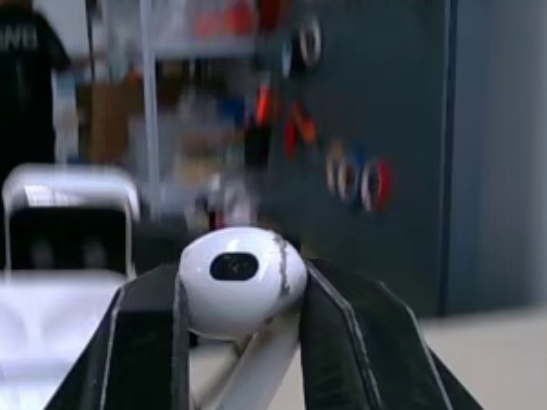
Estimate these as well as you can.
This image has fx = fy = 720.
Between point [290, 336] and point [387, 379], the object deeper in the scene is point [290, 336].
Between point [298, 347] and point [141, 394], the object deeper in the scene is point [298, 347].
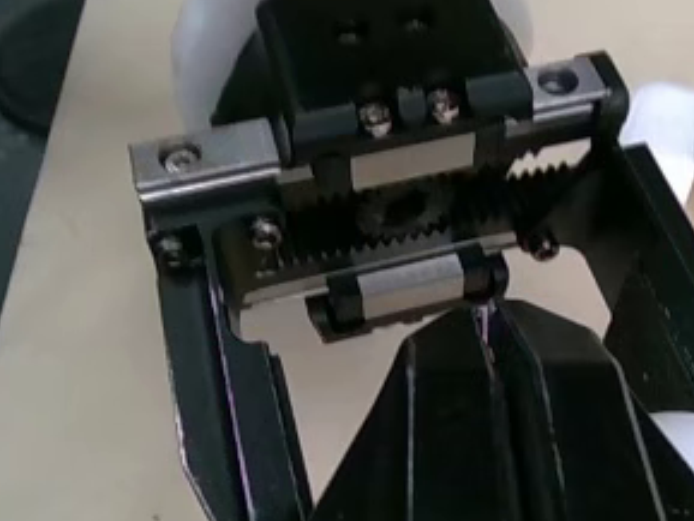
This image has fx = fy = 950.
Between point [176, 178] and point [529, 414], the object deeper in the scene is point [176, 178].
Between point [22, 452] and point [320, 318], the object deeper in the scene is point [22, 452].
